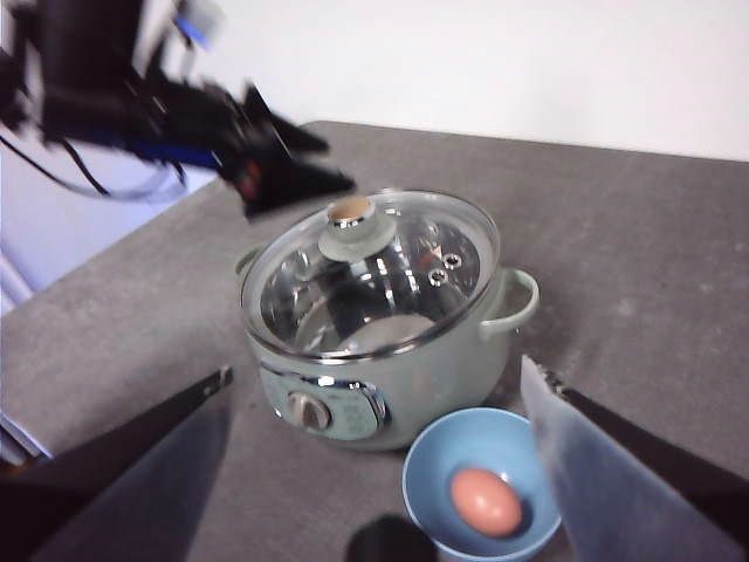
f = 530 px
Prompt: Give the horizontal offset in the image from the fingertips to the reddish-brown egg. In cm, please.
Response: 7.7cm right

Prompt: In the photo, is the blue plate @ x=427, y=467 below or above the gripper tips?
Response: below

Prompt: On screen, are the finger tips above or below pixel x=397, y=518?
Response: above

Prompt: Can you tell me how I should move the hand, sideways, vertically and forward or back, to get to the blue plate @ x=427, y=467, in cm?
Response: 3.5cm right, 21.9cm down, 22.1cm forward

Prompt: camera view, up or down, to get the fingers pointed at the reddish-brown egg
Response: down

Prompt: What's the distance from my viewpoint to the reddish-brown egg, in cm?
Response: 39.0cm

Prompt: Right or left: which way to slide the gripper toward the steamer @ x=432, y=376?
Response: right

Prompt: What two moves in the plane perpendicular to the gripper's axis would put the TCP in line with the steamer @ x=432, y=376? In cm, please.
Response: 3.8cm right, 14.6cm down

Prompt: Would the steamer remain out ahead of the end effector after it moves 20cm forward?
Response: yes

